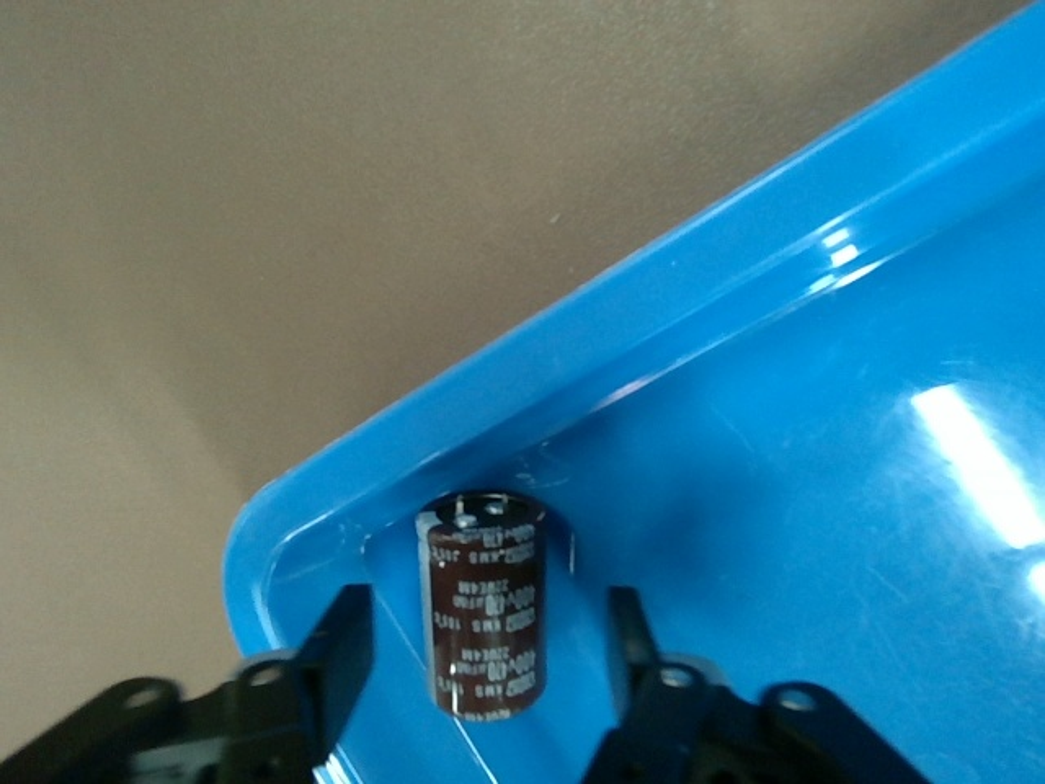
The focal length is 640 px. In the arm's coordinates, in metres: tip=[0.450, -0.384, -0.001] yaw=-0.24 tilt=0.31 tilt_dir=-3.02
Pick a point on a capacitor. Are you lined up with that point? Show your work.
Capacitor: at (485, 626)
Where the gripper would land: (488, 638)
Offset right in the picture ≈ 0.008 m
Offset up in the picture ≈ 0.017 m
Picture right, in the arm's axes = (cos(yaw), sin(yaw)) = (cos(-0.24), sin(-0.24)) = (0.971, -0.238)
Picture up, in the arm's axes = (-sin(yaw), cos(yaw)) = (0.238, 0.971)
Move = offset right × picture right + offset up × picture up = 0.008 × (0.971, -0.238) + 0.017 × (0.238, 0.971) = (0.012, 0.015) m
Target = tip + move = (0.450, -0.384) + (0.012, 0.015) = (0.462, -0.369) m
Distance to move = √(0.012² + 0.015²) = 0.019 m
Lined up (within 0.02 m)? 0.019 < 0.02, so yes
